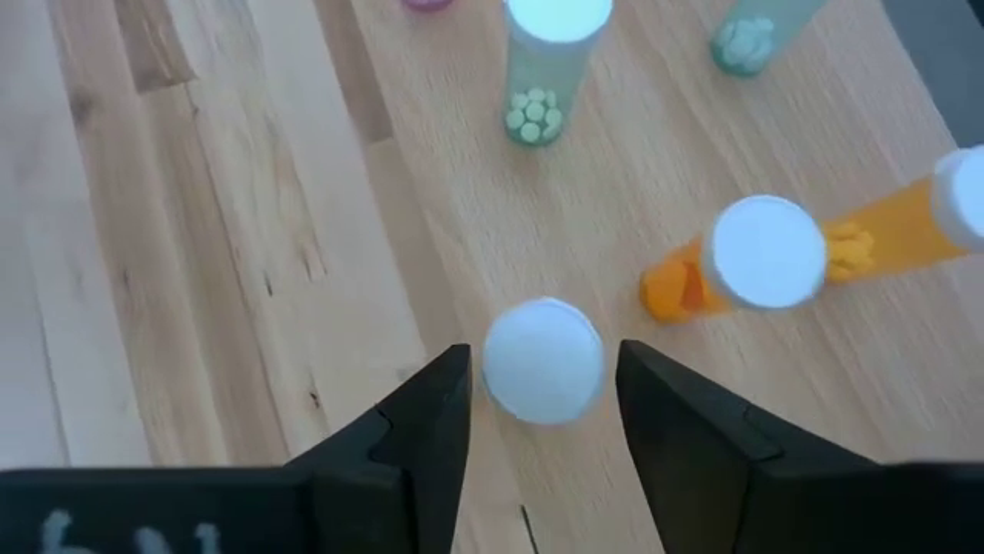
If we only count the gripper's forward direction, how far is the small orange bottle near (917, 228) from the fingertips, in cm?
3.0
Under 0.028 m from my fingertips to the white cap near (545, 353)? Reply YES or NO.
YES.
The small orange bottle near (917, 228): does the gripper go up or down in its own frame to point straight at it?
up
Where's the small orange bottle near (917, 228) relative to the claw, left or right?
right
